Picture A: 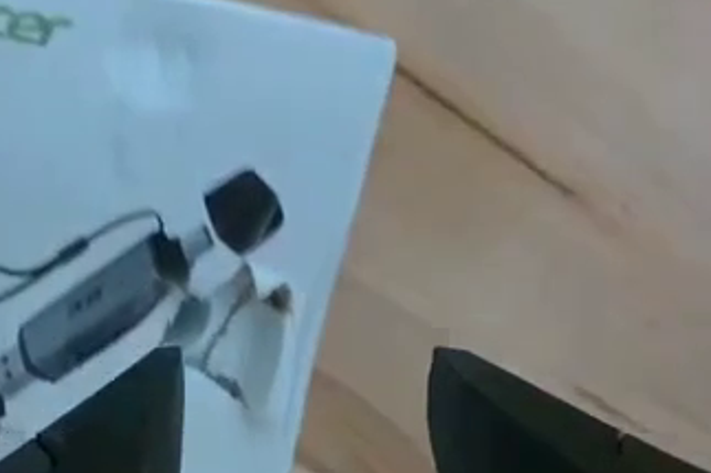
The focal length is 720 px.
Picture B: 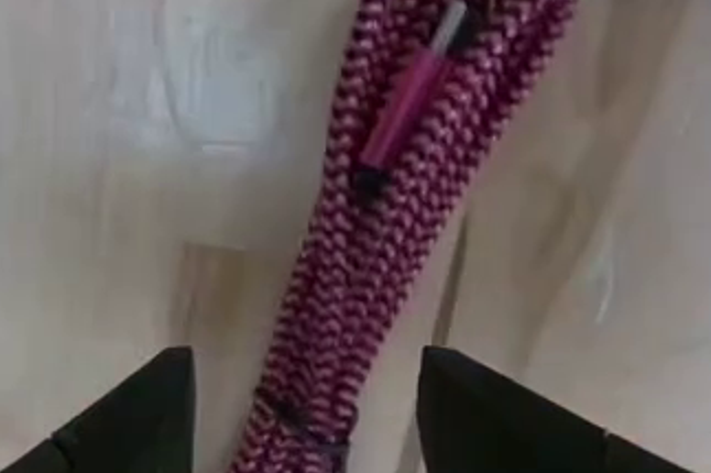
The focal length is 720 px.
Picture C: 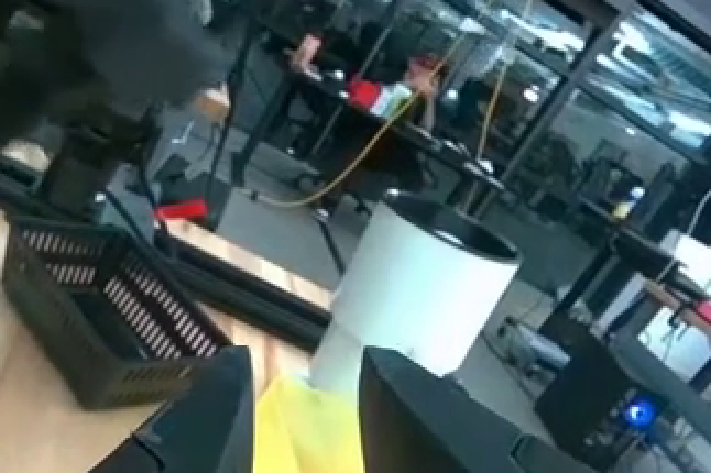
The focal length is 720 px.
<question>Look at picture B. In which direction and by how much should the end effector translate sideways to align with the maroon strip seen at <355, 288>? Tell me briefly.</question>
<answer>My estimate is 0.2 inches to the right.</answer>
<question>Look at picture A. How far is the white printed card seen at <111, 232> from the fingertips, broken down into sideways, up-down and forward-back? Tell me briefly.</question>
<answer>Approximately 1.4 inches to the left, 0.6 inches up and 1.1 inches forward.</answer>
